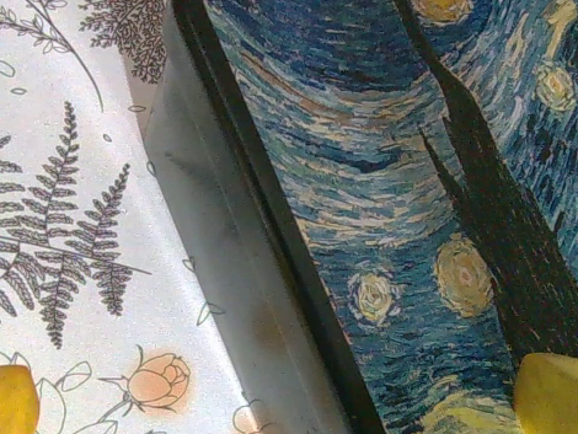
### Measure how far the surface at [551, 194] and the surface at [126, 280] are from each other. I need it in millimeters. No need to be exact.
It comes to 122 millimetres.

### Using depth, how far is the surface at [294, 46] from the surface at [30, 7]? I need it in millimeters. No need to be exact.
The distance is about 117 millimetres.

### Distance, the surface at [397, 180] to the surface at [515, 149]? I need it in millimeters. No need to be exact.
About 32 millimetres apart.

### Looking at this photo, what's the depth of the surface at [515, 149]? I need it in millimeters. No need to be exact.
The depth is 106 millimetres.

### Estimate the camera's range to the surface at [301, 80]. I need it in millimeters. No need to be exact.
Depth: 91 millimetres.

